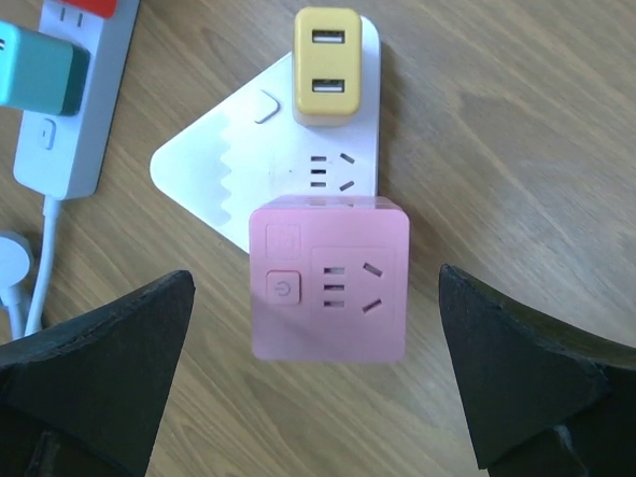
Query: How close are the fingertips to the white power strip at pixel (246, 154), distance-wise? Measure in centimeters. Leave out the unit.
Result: 8.9
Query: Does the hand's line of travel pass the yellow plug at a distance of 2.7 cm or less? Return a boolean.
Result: false
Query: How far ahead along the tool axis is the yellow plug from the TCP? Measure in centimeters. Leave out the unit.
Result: 7.2
